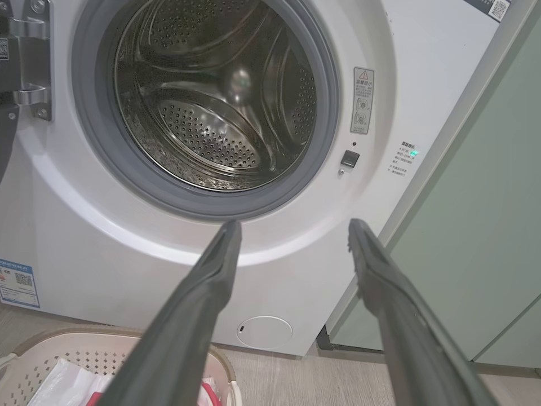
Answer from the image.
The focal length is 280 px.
How far does the camera sit from the spot at (508, 63)? Round it. Answer: about 0.30 m
Camera-wise, the spot at (252, 234) or the spot at (456, 163), which is closer? Answer: the spot at (456, 163)
How much distance separates the camera from the spot at (22, 312)? Round it. Answer: about 0.57 m
What's the range from the camera to the spot at (98, 172)? Round it. Answer: about 0.42 m
Is the spot at (343, 391) set back farther from the camera than the spot at (519, 99)? Reply YES or NO. Answer: YES
